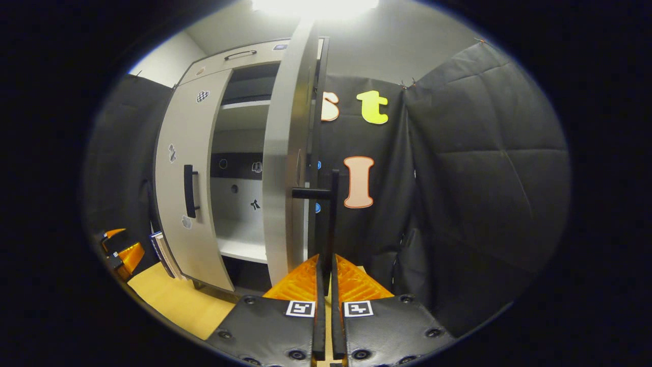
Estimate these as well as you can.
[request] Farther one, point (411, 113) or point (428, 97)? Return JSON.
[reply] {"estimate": "point (411, 113)"}
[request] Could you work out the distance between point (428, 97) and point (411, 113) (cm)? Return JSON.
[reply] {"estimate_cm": 18.6}
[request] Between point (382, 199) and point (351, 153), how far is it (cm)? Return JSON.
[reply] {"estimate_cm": 32.7}
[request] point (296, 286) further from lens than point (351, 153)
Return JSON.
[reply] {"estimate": false}
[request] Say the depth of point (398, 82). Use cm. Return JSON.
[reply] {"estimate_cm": 87.1}
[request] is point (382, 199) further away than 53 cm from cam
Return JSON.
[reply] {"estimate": true}
